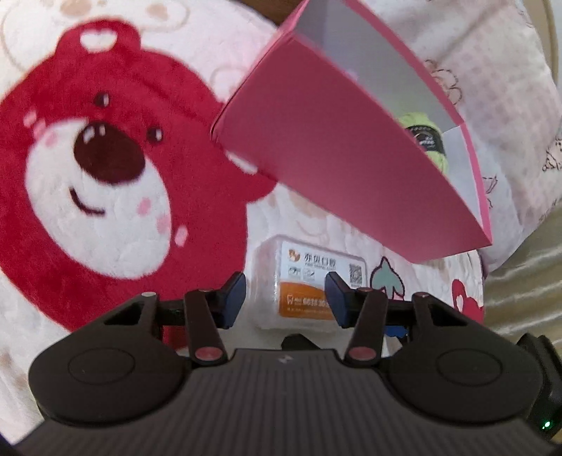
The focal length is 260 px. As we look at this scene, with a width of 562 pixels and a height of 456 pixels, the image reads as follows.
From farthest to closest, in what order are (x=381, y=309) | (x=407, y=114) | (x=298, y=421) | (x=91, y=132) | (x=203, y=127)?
(x=407, y=114) > (x=203, y=127) > (x=91, y=132) > (x=381, y=309) > (x=298, y=421)

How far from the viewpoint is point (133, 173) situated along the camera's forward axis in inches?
5.49

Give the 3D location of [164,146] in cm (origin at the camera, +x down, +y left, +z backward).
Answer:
(-4.6, 7.9, -15.7)

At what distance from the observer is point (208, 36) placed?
0.207 m

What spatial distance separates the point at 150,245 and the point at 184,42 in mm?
184

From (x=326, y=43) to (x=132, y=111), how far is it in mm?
240

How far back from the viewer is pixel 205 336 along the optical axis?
6.8cm

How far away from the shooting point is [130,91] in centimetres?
14.9

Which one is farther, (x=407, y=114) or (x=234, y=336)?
(x=407, y=114)

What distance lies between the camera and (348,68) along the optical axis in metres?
0.293

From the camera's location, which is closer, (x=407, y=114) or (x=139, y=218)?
(x=139, y=218)

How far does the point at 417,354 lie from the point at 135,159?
0.170m

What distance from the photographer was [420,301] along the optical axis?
8.4 centimetres

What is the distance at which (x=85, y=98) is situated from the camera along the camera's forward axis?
5.01 inches

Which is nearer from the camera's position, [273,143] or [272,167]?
[273,143]

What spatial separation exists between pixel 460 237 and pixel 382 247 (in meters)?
0.086

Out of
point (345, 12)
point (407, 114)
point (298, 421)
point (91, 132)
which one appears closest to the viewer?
point (298, 421)

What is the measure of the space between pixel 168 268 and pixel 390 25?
1.216 feet

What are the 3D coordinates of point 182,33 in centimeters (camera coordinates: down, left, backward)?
(-17.4, 9.6, -19.0)

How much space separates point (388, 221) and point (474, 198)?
0.144 meters

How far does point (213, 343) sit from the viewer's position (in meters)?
0.065

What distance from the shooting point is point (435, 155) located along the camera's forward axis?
270 mm

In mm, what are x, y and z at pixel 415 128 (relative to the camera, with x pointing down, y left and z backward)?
(-111, -166, -289)
